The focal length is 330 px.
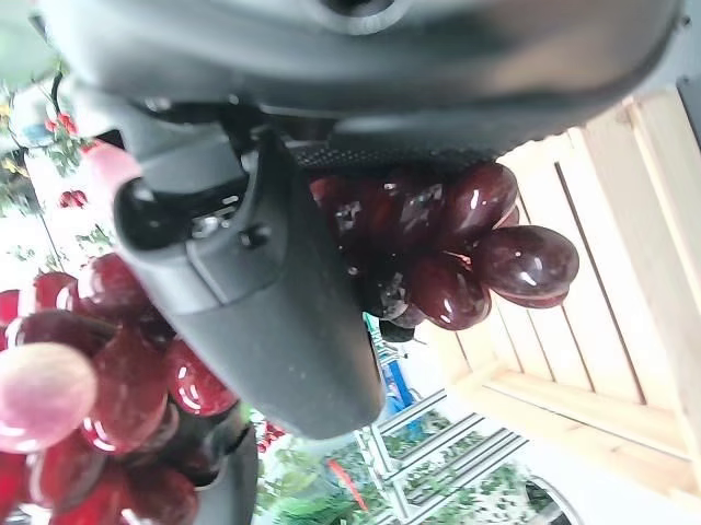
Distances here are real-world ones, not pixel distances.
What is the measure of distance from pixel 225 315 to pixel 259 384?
0.78 inches

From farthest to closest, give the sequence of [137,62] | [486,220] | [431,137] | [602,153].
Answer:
1. [602,153]
2. [486,220]
3. [431,137]
4. [137,62]

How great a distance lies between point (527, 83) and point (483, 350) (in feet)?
2.274

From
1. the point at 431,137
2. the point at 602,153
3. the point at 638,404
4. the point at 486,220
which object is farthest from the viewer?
the point at 638,404

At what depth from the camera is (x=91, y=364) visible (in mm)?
87

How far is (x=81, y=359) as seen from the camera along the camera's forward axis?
0.279ft

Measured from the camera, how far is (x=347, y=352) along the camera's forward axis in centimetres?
7.8

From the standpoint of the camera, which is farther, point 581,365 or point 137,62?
point 581,365

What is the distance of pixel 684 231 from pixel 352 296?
13.78 inches

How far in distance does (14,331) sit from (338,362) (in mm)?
83

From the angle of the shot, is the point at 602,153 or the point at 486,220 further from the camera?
the point at 602,153

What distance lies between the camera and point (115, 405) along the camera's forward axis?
0.088m

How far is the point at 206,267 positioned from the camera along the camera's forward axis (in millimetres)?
55

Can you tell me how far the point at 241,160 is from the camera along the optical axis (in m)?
0.057

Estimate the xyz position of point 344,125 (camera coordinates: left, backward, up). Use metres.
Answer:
(0.001, -0.061, 0.027)

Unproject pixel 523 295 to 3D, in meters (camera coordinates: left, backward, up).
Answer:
(-0.049, -0.093, -0.007)

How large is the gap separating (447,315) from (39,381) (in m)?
0.102

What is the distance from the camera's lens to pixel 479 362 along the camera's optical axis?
670mm

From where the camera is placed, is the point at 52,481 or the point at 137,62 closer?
the point at 137,62

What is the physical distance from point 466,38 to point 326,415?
0.259ft

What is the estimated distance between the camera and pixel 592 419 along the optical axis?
1.420 ft

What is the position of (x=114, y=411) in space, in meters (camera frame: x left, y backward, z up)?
(0.062, -0.087, -0.037)

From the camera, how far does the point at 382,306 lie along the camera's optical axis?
98 millimetres
